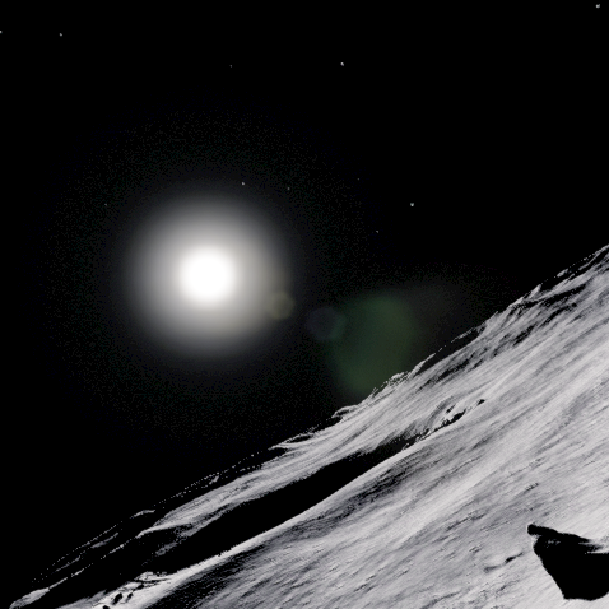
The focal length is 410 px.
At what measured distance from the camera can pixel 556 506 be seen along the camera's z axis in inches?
915

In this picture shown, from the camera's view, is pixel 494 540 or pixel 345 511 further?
pixel 345 511

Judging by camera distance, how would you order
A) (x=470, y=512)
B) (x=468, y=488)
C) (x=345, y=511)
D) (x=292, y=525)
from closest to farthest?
1. (x=470, y=512)
2. (x=468, y=488)
3. (x=345, y=511)
4. (x=292, y=525)

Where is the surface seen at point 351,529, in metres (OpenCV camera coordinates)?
(5.80, 28.12, 49.99)

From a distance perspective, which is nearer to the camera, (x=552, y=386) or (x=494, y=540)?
(x=494, y=540)

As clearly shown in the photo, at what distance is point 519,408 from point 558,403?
17275mm

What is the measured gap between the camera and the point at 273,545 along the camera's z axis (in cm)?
5833

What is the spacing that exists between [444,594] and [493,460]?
26387 mm

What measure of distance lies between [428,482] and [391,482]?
10295 millimetres

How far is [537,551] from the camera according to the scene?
15.2 meters

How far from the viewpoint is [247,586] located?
150 feet

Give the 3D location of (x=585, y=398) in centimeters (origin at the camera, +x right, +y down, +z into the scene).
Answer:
(2915, 989, 4239)

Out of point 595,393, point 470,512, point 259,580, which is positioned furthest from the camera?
point 259,580

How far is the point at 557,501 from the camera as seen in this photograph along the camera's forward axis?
23.7 meters

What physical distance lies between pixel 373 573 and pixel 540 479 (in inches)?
542

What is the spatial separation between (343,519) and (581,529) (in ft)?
141

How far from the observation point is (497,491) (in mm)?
30865

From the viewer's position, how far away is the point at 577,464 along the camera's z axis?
26952 mm

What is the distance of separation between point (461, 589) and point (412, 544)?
10.2 m

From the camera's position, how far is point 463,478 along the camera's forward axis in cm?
4560

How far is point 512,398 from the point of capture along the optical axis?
254ft

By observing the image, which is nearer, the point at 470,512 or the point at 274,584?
the point at 470,512

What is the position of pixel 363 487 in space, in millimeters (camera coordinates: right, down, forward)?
(9978, 30960, 67783)
